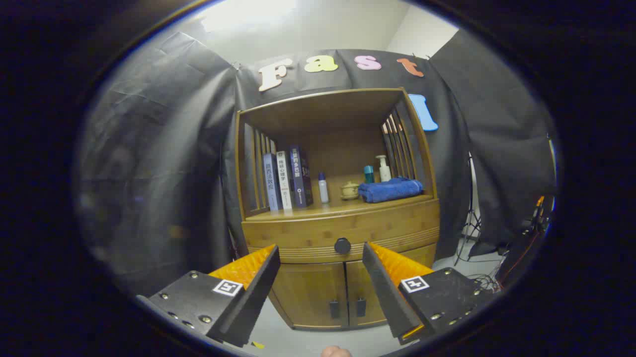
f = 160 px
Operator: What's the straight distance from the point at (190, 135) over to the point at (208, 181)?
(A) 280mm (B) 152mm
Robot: (A)
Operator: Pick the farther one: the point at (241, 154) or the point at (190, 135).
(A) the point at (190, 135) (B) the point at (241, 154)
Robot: (A)
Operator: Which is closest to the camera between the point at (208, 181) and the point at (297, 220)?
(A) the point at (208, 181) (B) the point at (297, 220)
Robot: (B)
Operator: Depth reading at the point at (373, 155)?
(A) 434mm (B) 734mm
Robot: (B)
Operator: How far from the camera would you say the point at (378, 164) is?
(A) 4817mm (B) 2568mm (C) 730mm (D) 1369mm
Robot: (C)
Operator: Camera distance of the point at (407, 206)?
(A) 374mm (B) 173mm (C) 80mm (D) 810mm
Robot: (A)
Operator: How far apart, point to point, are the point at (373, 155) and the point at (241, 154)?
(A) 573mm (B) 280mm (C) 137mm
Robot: (A)
